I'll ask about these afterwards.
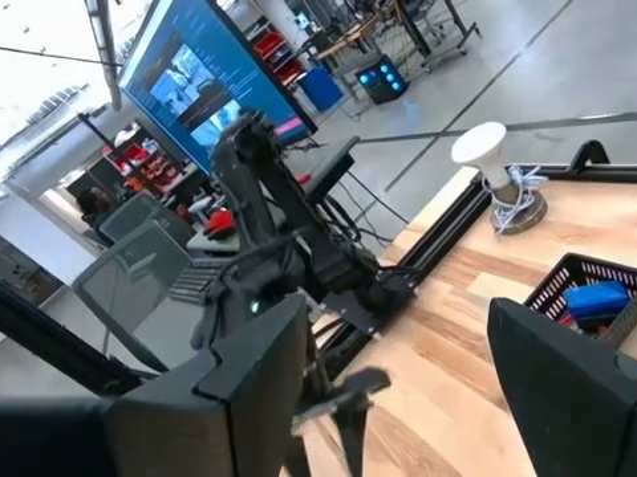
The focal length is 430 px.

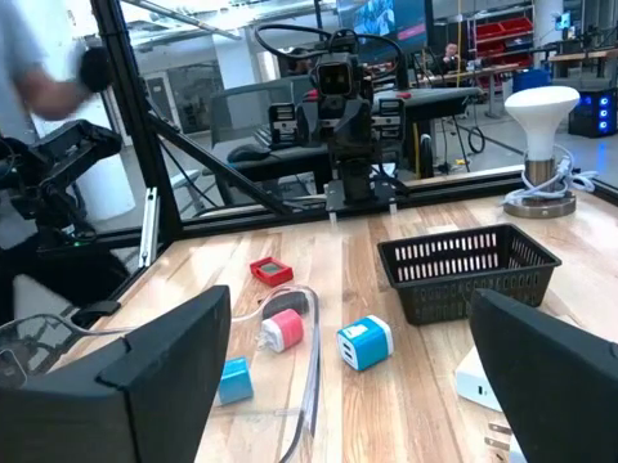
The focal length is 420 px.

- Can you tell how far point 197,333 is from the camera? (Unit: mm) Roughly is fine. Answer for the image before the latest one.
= 469
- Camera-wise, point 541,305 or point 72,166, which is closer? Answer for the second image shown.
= point 541,305
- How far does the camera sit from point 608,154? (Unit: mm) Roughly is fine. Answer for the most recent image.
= 3710
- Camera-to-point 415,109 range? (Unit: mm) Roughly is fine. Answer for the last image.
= 1165
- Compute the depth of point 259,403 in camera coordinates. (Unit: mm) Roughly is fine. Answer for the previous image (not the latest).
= 73
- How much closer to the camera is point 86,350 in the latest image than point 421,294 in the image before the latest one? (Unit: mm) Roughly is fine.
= 287
